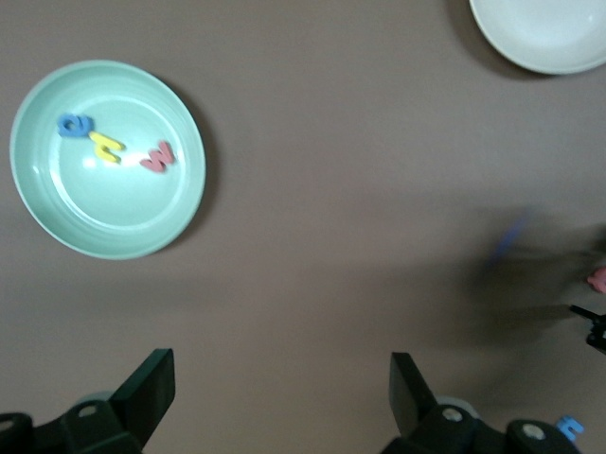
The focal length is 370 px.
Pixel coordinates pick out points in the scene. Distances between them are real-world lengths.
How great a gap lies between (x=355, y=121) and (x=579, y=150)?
0.824 ft

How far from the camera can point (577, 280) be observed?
1.400ft

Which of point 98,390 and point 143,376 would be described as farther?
point 98,390

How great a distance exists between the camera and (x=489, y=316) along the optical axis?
432 mm

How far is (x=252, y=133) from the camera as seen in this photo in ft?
1.301

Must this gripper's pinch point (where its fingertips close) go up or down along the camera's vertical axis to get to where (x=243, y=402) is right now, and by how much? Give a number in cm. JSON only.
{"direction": "down", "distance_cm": 14.7}

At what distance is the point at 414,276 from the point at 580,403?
0.883 ft

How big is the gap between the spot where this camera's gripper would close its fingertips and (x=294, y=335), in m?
0.274

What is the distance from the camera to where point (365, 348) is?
0.436m

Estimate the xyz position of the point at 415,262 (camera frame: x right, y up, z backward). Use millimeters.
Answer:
(125, -36, -420)

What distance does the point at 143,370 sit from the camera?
128 millimetres

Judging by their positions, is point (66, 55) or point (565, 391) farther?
point (565, 391)

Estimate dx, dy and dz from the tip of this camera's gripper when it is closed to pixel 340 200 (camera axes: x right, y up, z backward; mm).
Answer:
(49, 96, -244)

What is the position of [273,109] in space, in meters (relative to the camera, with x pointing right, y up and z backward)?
(-0.035, 0.131, -0.393)

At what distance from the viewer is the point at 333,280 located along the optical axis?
42.2 cm

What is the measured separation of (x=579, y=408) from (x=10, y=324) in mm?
692

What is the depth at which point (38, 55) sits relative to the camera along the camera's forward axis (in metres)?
0.384

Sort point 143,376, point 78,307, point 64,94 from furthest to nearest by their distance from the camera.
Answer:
point 78,307
point 64,94
point 143,376

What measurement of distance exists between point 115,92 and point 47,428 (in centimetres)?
36.4

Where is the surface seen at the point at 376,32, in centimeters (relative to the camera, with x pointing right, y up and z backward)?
(7.4, 20.9, -38.3)

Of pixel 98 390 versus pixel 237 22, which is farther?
pixel 98 390

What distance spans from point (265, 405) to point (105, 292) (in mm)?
232

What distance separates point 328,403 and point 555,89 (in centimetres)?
44.0

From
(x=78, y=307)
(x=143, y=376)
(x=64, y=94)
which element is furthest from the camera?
(x=78, y=307)

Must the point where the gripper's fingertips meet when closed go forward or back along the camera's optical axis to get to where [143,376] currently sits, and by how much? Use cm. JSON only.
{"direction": "back", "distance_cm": 4.0}

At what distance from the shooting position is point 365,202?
40.9 cm

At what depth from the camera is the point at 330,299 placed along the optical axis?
426 millimetres
